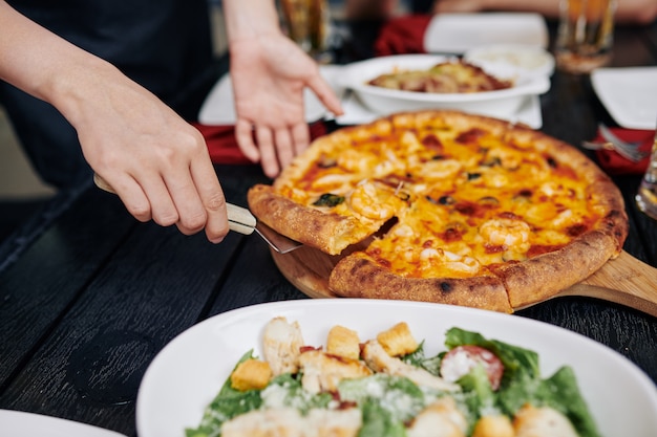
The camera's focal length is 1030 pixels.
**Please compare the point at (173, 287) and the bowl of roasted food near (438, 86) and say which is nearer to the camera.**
point at (173, 287)

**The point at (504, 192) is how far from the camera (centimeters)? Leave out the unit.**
101.4

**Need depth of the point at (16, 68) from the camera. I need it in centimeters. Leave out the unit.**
85.2

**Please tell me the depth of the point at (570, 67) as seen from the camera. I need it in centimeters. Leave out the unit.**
142.2

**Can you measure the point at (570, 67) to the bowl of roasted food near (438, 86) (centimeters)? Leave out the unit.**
27.9

